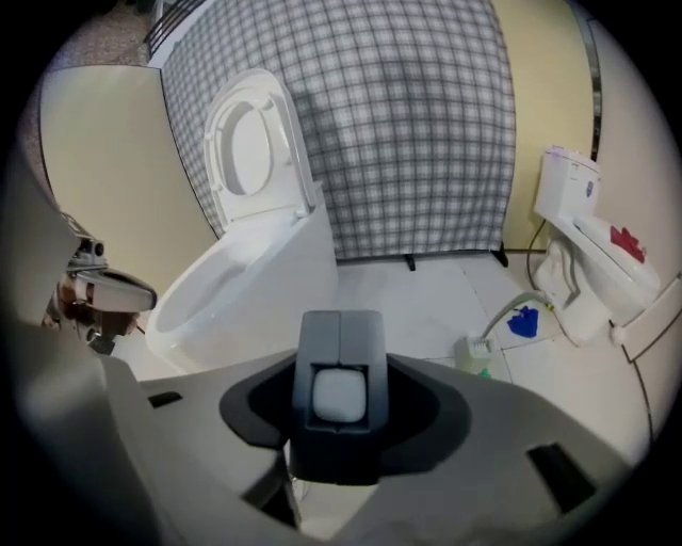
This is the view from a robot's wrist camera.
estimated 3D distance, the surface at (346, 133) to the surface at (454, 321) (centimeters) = 86.5
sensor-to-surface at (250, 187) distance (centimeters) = 49.8
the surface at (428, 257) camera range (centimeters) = 87.0
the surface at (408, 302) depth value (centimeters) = 67.8
